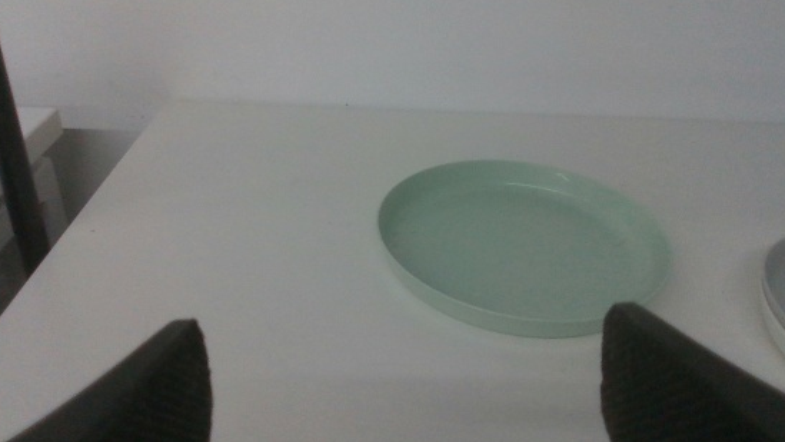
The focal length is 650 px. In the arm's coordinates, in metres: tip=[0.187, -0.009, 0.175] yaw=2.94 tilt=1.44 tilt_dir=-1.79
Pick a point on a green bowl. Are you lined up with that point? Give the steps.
Green bowl: pixel (521, 242)
Going straight down, the gripper lands: below the image
Offset right in the image ≈ 0.094 m
Offset up in the image ≈ 0.271 m
Image right, in the arm's axes = (cos(yaw), sin(yaw)) = (cos(2.94), sin(2.94)) = (-0.980, 0.200)
Image up, in the arm's axes = (-sin(yaw), cos(yaw)) = (-0.200, -0.980)
Move = offset right * image right + offset up * image up = 0.094 * (-0.980, 0.200) + 0.271 * (-0.200, -0.980) = (-0.146, -0.247) m
New position = tip + move = (0.187, -0.009) + (-0.146, -0.247) = (0.041, -0.256) m
Distance to move = sqrt((-0.146)^2 + (-0.247)^2) = 0.287 m
Lined up (within 0.02 m)? 0.287 >= 0.02, so no
